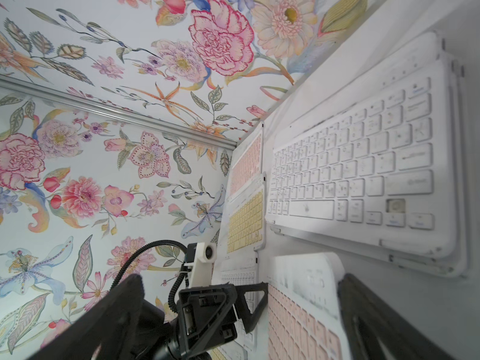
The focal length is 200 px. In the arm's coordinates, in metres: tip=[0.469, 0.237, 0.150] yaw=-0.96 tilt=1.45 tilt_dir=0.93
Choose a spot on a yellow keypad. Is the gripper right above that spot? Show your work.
Yellow keypad: pixel (246, 221)
Going straight down, the gripper lands at: (441, 314)
Offset right in the picture ~ -0.293 m
Offset up in the picture ~ 0.228 m
Picture right, in the arm's axes = (cos(yaw), sin(yaw)) = (cos(-0.96), sin(-0.96)) = (0.574, -0.819)
Picture up, in the arm's axes = (-sin(yaw), cos(yaw)) = (0.819, 0.574)
Move = offset right * picture right + offset up * picture up = -0.293 * (0.574, -0.819) + 0.228 * (0.819, 0.574) = (0.019, 0.371) m
Goal = tip + move = (0.469, 0.237) + (0.019, 0.371) = (0.488, 0.608) m
Length of the move = sqrt(0.019**2 + 0.371**2) = 0.371 m
Lined up (within 0.02 m)? 0.371 >= 0.02, so no
